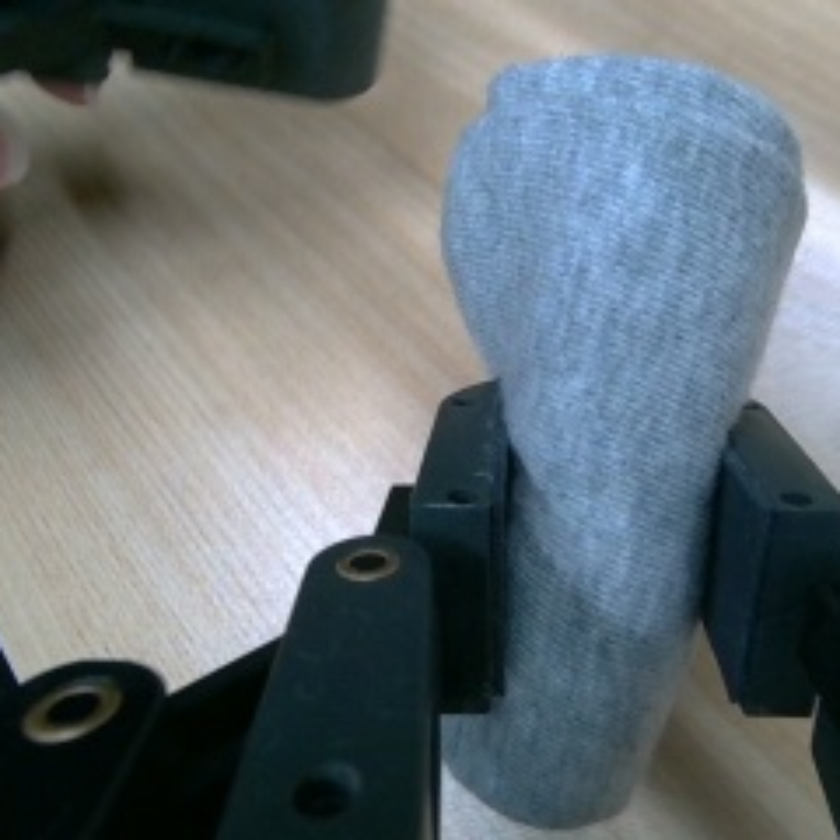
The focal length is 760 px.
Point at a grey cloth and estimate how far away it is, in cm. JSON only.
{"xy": [624, 204], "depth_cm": 7.9}
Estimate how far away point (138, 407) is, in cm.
16.2
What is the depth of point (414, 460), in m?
0.141
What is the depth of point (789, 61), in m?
0.150
